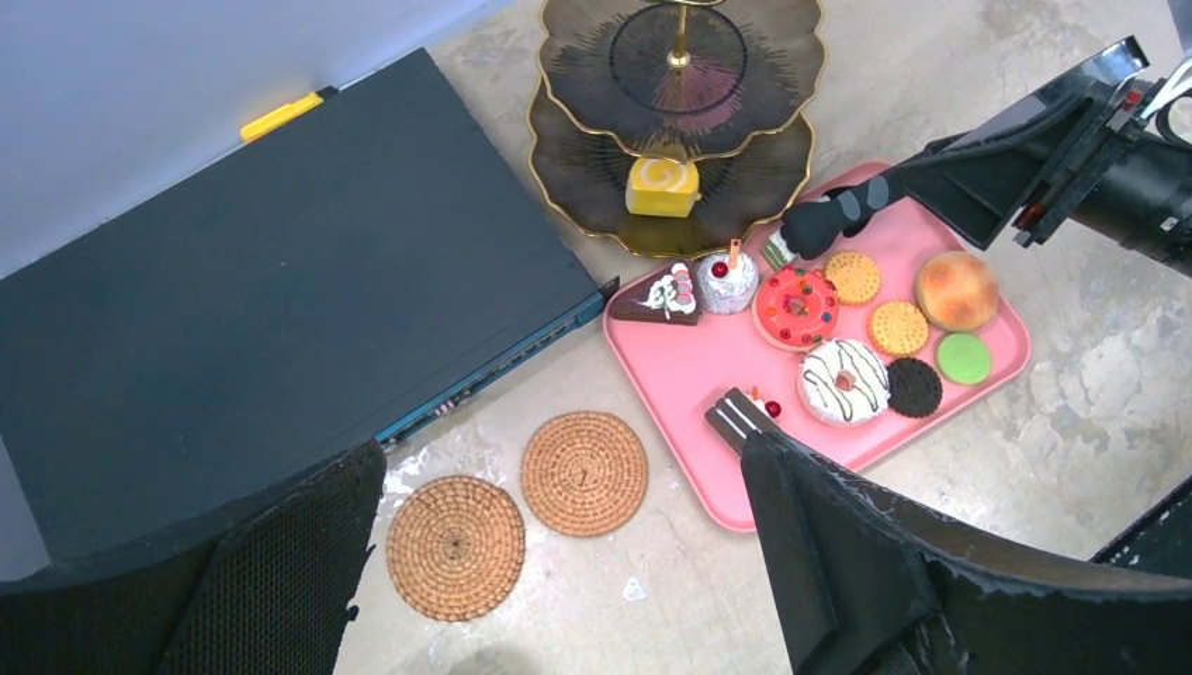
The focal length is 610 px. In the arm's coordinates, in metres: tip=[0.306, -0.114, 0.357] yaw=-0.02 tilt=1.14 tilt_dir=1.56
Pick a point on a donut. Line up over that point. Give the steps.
Donut: at (796, 305)
Spot straight below the gripper: (608, 508)
Offset right in the image ≈ 0.152 m
Offset up in the image ≈ 0.154 m
Image right, in the arm's axes = (cos(yaw), sin(yaw)) = (cos(-0.02), sin(-0.02)) = (1.000, -0.020)
Image up, in the arm's axes = (-sin(yaw), cos(yaw)) = (0.020, 1.000)
Move = offset right × image right + offset up × image up = 0.152 × (1.000, -0.020) + 0.154 × (0.020, 1.000) = (0.155, 0.151) m
Target = tip + move = (0.306, -0.114) + (0.155, 0.151) = (0.461, 0.037) m
Length of the move = √(0.155² + 0.151²) = 0.216 m
Already lined up (within 0.02 m)? 0.216 ≥ 0.02, so no
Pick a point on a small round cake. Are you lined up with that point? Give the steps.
Small round cake: at (842, 373)
Spot straight below the gripper: (608, 508)
Offset right in the image ≈ 0.184 m
Offset up in the image ≈ 0.100 m
Image right, in the arm's axes = (cos(yaw), sin(yaw)) = (cos(-0.02), sin(-0.02)) = (1.000, -0.020)
Image up, in the arm's axes = (-sin(yaw), cos(yaw)) = (0.020, 1.000)
Move = offset right × image right + offset up × image up = 0.184 × (1.000, -0.020) + 0.100 × (0.020, 1.000) = (0.186, 0.096) m
Target = tip + move = (0.306, -0.114) + (0.186, 0.096) = (0.492, -0.018) m
Length of the move = √(0.186² + 0.096²) = 0.209 m
Lined up (within 0.02 m)? 0.209 ≥ 0.02, so no
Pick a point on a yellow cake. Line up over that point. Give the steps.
Yellow cake: at (664, 182)
Spot straight below the gripper: (608, 508)
Offset right in the image ≈ 0.048 m
Offset up in the image ≈ 0.256 m
Image right, in the arm's axes = (cos(yaw), sin(yaw)) = (cos(-0.02), sin(-0.02)) = (1.000, -0.020)
Image up, in the arm's axes = (-sin(yaw), cos(yaw)) = (0.020, 1.000)
Move = offset right × image right + offset up × image up = 0.048 × (1.000, -0.020) + 0.256 × (0.020, 1.000) = (0.053, 0.255) m
Target = tip + move = (0.306, -0.114) + (0.053, 0.255) = (0.359, 0.141) m
Length of the move = √(0.053² + 0.255²) = 0.260 m
Already lined up (within 0.02 m)? 0.260 ≥ 0.02, so no
